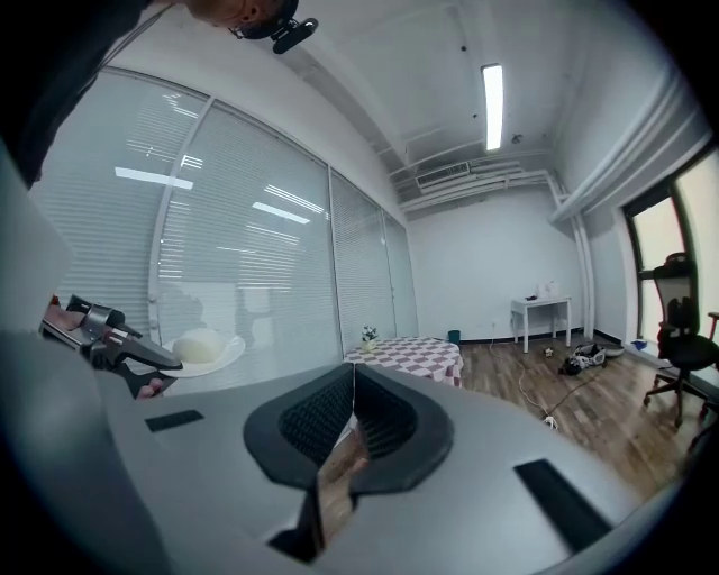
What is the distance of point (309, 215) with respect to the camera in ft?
3.950

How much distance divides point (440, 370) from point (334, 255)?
109.8 cm

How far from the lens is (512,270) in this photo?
7.961ft

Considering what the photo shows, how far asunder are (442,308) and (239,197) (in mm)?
3417

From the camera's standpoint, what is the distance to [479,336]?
8.935ft

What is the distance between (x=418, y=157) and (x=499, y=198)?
1758mm

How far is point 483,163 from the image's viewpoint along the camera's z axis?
2.220 m

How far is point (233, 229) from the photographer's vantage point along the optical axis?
73.7 centimetres

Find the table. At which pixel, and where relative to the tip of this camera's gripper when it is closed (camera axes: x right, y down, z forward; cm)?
(403, 353), offset (33.8, 43.4, 102.2)

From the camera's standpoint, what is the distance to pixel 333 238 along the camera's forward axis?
1.388 metres

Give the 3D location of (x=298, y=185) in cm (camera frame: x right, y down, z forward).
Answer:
(-44.0, -74.0, 113.4)

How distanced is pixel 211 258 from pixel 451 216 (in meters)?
3.736

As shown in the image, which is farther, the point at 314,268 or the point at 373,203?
the point at 373,203

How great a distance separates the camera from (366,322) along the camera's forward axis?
1.635 m

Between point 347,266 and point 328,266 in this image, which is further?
point 347,266

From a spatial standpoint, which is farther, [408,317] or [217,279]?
[408,317]

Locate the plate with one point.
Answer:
(227, 357)

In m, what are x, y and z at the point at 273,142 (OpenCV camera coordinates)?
(-0.616, -1.054, 0.962)

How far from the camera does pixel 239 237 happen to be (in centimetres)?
76.7
